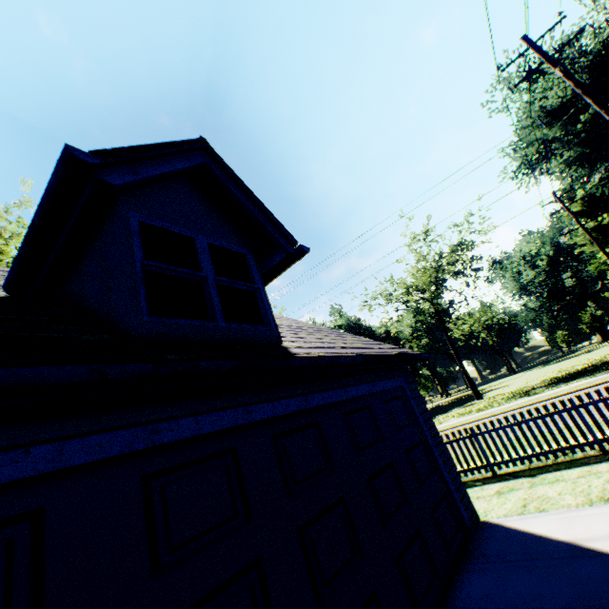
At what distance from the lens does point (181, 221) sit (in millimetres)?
4285

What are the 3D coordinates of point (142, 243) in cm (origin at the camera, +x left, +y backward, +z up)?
(202, -378, 76)

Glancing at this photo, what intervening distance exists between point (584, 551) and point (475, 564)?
1.45 m

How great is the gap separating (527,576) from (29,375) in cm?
596

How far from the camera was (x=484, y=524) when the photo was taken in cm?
579

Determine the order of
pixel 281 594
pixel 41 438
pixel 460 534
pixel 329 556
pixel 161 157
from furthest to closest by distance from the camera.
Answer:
1. pixel 460 534
2. pixel 161 157
3. pixel 329 556
4. pixel 281 594
5. pixel 41 438

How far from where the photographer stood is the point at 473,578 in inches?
172

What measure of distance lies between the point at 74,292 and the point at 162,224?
1.69m

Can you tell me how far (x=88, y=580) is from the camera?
1829mm

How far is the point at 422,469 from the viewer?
17.9 ft

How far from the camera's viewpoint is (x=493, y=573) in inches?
170

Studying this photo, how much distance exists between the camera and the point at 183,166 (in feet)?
13.3

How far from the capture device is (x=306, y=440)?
3.74 metres

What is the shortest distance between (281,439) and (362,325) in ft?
191

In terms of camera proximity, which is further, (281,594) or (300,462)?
(300,462)

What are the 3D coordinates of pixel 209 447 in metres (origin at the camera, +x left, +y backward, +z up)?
(0.87, -2.79, -1.31)

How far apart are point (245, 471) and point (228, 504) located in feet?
1.06

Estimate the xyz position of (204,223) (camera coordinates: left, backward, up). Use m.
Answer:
(1.53, -4.64, 1.24)

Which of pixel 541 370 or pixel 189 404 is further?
pixel 541 370

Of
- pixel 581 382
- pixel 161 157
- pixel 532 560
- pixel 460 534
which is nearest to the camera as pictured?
pixel 161 157

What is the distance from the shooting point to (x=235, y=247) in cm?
491

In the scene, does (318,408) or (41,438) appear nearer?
(41,438)

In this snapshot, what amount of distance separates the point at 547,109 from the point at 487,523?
45.9m
